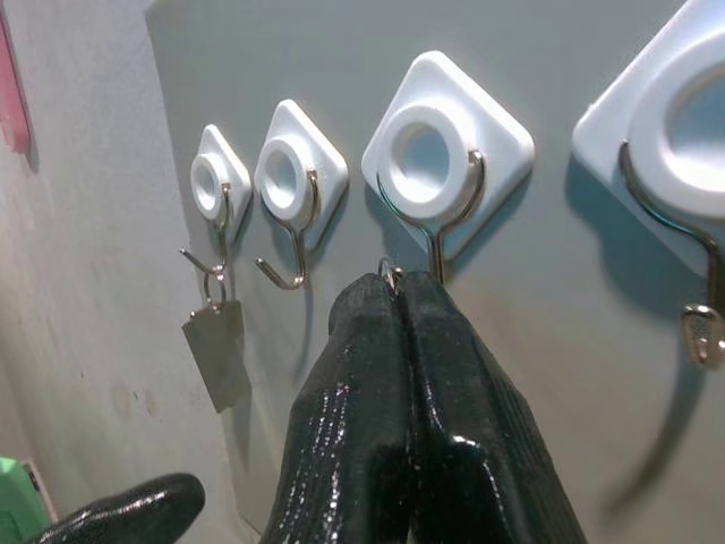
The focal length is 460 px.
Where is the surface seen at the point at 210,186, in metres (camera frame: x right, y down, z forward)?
(-0.066, -0.035, 0.201)

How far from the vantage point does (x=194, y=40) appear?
193 mm

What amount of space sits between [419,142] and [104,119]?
279mm

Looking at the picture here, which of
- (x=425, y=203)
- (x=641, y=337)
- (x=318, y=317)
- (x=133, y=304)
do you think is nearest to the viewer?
(x=641, y=337)

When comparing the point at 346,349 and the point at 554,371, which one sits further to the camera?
the point at 554,371

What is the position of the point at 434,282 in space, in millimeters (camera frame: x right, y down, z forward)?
(16, 3, 102)

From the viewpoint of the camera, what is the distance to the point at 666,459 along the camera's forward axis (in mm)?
93

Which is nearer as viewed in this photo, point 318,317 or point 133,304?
point 318,317

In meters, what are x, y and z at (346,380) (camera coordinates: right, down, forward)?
(-0.002, 0.016, 0.064)

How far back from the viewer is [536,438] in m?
0.06

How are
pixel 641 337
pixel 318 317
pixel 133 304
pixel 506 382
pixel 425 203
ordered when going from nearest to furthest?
pixel 506 382, pixel 641 337, pixel 425 203, pixel 318 317, pixel 133 304

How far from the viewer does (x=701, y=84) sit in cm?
7.2

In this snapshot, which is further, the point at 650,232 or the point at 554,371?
the point at 554,371

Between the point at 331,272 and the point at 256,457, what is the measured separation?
0.444 feet

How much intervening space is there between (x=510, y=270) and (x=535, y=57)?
4.6cm

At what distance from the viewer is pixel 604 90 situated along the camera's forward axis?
0.286ft

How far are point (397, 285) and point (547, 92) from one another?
0.05m

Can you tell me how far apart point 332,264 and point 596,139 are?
93 millimetres

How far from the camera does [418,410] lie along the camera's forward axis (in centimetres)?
6.3

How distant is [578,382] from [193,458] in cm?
30.6

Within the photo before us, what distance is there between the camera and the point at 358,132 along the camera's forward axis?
135 millimetres

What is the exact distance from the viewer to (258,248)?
194 millimetres

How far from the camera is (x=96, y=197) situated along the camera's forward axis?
36.8cm
